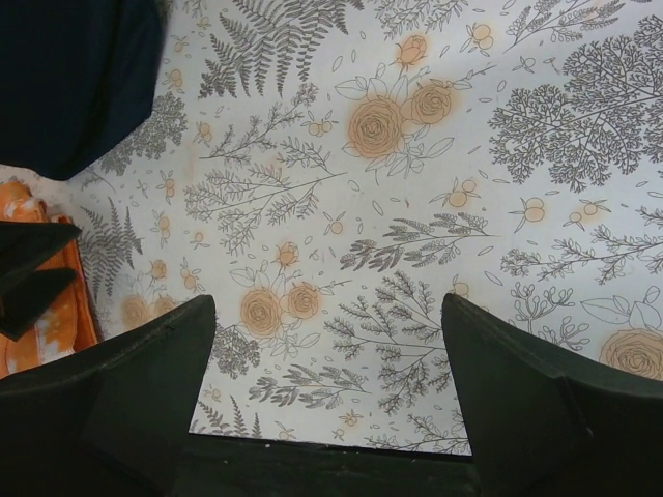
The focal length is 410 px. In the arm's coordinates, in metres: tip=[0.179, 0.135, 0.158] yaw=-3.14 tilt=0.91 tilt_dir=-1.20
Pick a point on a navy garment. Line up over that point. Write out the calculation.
Navy garment: pixel (79, 59)
Spot straight below the gripper: (418, 271)
Error right in the picture ≈ -0.255 m
Error up in the picture ≈ 0.163 m
Picture right, in the arm's axes = (cos(yaw), sin(yaw)) = (cos(-3.14), sin(-3.14)) = (-1.000, -0.002)
Picture up, in the arm's axes = (-sin(yaw), cos(yaw)) = (0.002, -1.000)
Move = error right × picture right + error up × picture up = -0.255 × (-1.000, -0.002) + 0.163 × (0.002, -1.000) = (0.255, -0.162) m
New position = tip + move = (0.179, 0.135) + (0.255, -0.162) = (0.434, -0.027) m
Distance to move = √(0.255² + (-0.162)²) = 0.302 m
Lined up before the move (within 0.02 m)? 0.302 ≥ 0.02, so no
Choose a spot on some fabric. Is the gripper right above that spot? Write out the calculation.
Fabric: pixel (63, 331)
Spot straight below the gripper: (418, 271)
Error right in the picture ≈ -0.347 m
Error up in the picture ≈ -0.072 m
Picture right, in the arm's axes = (cos(yaw), sin(yaw)) = (cos(-3.14), sin(-3.14)) = (-1.000, -0.002)
Picture up, in the arm's axes = (-sin(yaw), cos(yaw)) = (0.002, -1.000)
Move = error right × picture right + error up × picture up = -0.347 × (-1.000, -0.002) + (-0.072) × (0.002, -1.000) = (0.347, 0.073) m
New position = tip + move = (0.179, 0.135) + (0.347, 0.073) = (0.526, 0.208) m
Distance to move = √(0.347² + 0.073²) = 0.355 m
Lined up (within 0.02 m)? 0.355 ≥ 0.02, so no
